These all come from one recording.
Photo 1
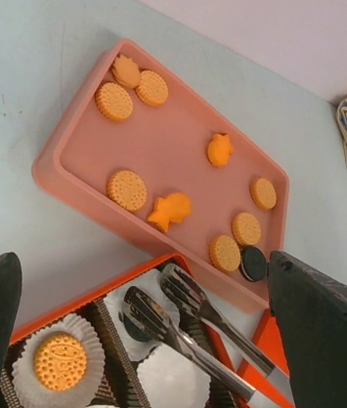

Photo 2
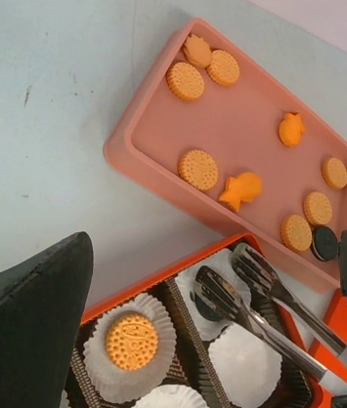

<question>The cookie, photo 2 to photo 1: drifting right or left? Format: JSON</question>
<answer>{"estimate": "left"}</answer>
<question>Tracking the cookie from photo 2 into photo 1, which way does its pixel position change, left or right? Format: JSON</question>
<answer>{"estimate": "left"}</answer>
